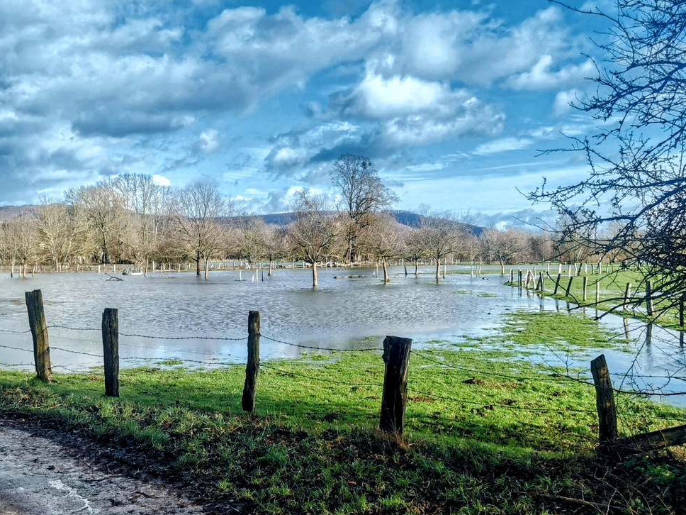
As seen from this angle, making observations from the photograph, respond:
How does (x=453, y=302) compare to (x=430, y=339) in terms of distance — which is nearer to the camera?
(x=430, y=339)

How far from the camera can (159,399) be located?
10206 mm

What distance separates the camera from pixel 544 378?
13374 millimetres

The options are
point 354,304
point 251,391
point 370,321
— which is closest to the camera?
point 251,391

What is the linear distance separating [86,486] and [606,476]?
17.6ft

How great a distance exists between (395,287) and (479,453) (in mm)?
47827

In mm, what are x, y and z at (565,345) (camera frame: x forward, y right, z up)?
(19096, 8092, -3212)

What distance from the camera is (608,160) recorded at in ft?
16.0

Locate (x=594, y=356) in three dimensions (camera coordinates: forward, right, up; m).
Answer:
(16.92, 8.13, -3.21)

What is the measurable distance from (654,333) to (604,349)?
22.8 feet

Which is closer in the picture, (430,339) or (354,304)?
(430,339)

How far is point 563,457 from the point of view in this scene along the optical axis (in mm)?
6069

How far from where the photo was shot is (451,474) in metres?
5.52

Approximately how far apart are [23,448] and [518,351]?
48.3 feet

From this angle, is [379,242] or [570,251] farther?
[379,242]

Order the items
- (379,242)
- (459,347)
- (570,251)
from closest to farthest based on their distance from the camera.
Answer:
(570,251)
(459,347)
(379,242)

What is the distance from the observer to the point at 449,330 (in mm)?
24063

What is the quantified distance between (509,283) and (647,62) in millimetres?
58216

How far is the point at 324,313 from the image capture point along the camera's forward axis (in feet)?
102

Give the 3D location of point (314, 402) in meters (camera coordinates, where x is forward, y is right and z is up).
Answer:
(10.40, -0.51, -2.74)

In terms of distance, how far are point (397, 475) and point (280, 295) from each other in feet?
128

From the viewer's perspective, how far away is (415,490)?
5276 millimetres

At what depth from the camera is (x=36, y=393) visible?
1022 centimetres
